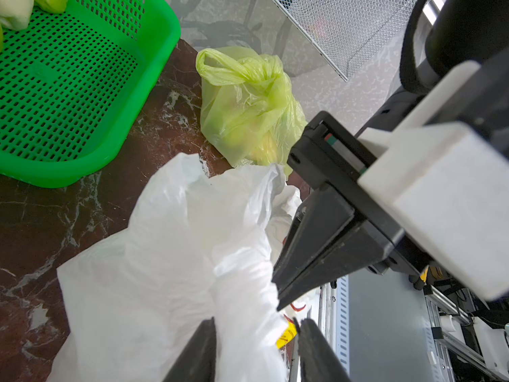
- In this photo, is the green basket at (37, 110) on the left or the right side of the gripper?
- left
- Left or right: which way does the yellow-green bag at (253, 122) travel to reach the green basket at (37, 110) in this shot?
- left
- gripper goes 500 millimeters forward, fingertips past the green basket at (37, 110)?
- yes
